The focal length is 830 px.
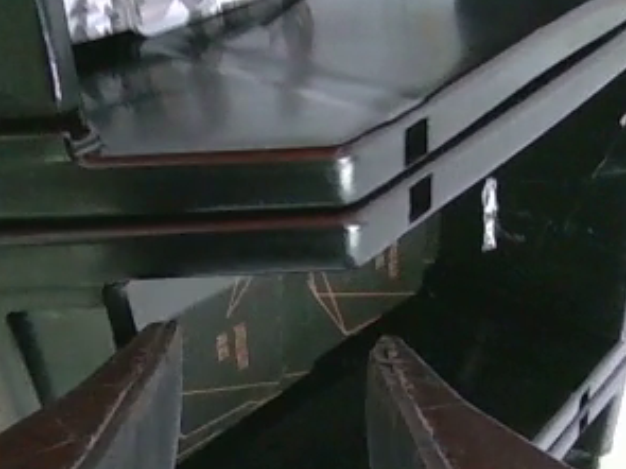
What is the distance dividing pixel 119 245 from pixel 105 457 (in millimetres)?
46

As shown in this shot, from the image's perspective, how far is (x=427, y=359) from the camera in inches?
10.18

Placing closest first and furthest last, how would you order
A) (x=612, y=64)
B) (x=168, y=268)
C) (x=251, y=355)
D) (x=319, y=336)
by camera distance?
(x=168, y=268), (x=612, y=64), (x=251, y=355), (x=319, y=336)

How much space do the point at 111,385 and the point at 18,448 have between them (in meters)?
0.023

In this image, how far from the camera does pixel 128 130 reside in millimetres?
127

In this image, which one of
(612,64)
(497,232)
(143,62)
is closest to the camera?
(143,62)

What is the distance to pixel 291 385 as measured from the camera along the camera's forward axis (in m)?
0.249

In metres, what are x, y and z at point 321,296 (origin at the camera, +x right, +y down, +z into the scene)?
(0.002, 0.018, 0.245)

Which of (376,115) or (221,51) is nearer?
(376,115)

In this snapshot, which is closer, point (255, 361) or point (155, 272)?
point (155, 272)

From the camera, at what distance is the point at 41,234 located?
0.411ft

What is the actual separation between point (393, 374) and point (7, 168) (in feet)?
0.206

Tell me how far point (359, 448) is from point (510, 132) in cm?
11.5

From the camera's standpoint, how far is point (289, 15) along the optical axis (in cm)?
17.0

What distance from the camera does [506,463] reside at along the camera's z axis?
86 millimetres

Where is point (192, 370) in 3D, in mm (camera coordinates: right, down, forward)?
(-31, 35, 213)

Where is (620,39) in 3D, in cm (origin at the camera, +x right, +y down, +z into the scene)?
(6.6, -4.2, 18.2)

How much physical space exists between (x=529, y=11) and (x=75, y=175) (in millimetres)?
96

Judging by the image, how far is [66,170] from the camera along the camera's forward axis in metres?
0.119

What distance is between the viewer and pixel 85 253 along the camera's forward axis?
126 millimetres

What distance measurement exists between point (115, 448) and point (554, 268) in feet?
0.673

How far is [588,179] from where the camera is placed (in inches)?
9.71

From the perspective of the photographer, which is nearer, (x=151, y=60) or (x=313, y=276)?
(x=151, y=60)
